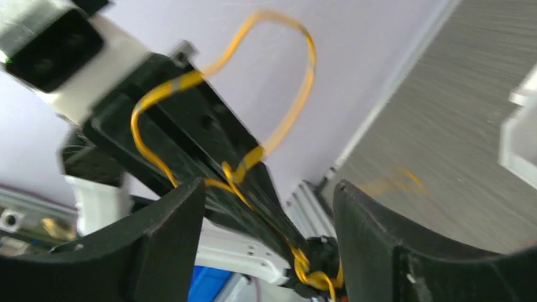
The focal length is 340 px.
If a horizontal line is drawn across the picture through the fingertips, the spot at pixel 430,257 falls below it.
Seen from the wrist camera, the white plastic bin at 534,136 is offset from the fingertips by 33.5 centimeters right.
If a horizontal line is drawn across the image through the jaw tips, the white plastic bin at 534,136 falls above it.
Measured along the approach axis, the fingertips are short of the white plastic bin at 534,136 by 19.8 centimeters.
